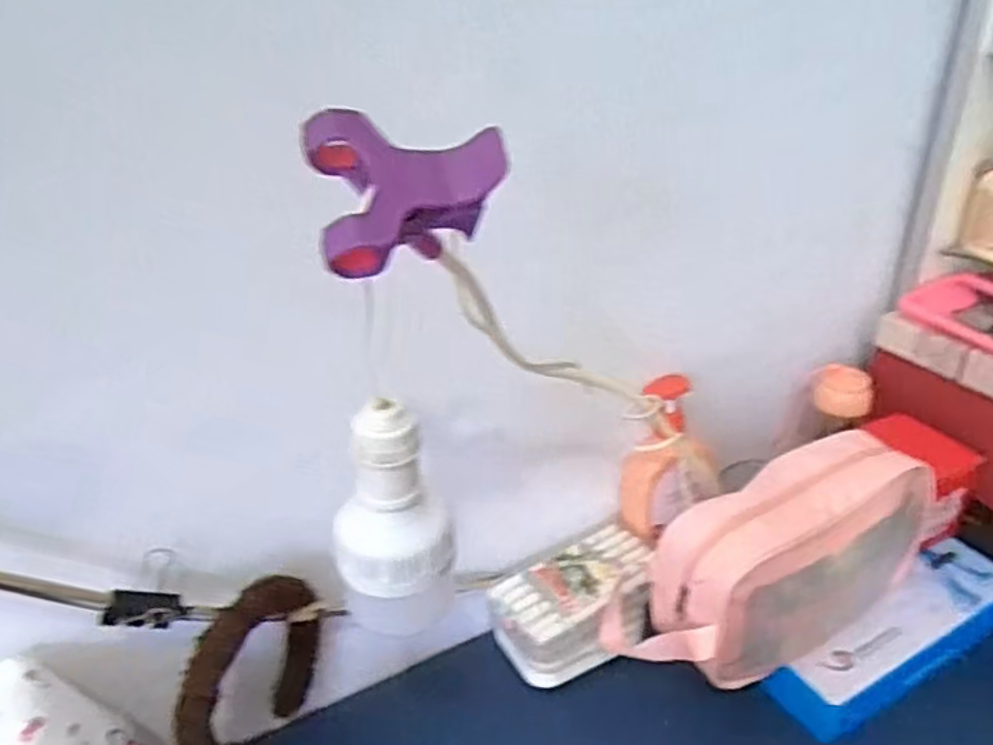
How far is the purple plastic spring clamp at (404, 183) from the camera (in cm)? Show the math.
Endpoints: (303, 152), (507, 153)
Real size: about 9.3 cm
Size in the image = sqrt((507 - 303)^2 + (153 - 152)^2) = 204 px
Focal length: about 780 px
Depth = focal length * real size / size in the image = 780 * 9.3 / 204 = 35.6 cm
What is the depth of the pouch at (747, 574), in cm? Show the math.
Endpoints: (608, 647), (926, 465)
Real size: about 32.4 cm
Size in the image = sqrt((926 - 608)^2 + (647 - 465)^2) = 366 px
Depth = focal length * real size / size in the image = 780 * 32.4 / 366 = 69.0 cm
